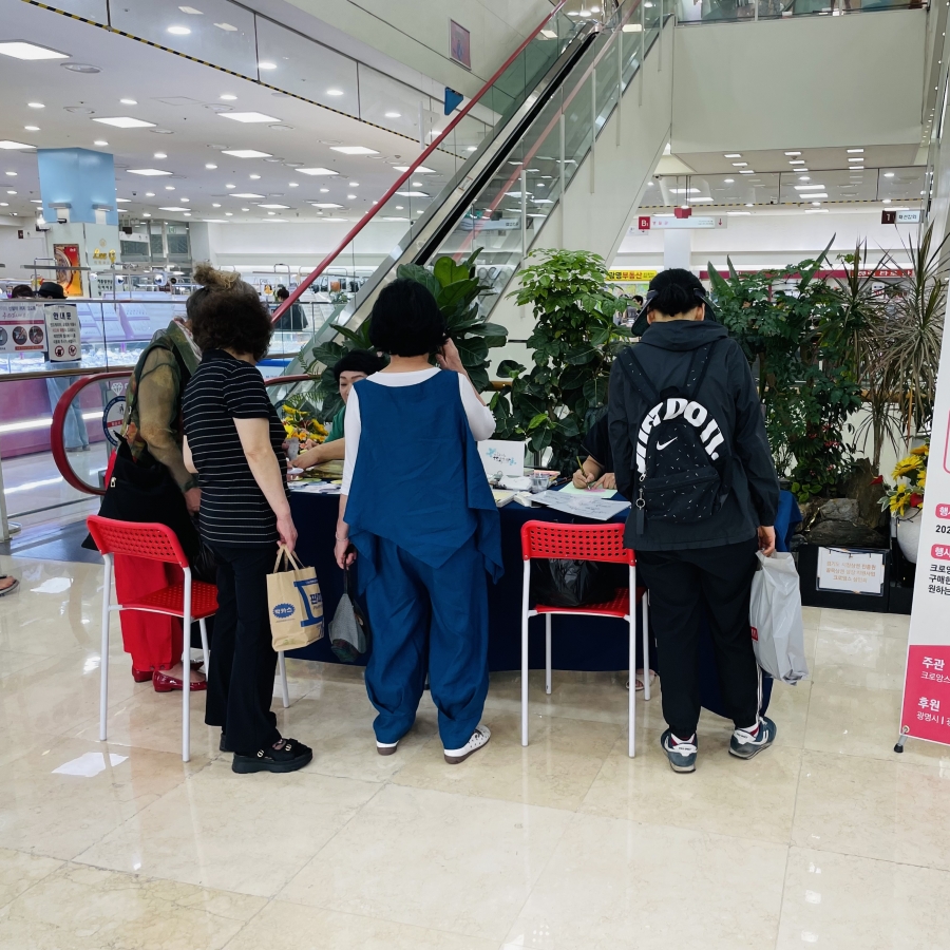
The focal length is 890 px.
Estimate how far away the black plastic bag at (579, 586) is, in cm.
307.6
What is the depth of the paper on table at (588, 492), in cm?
332.8
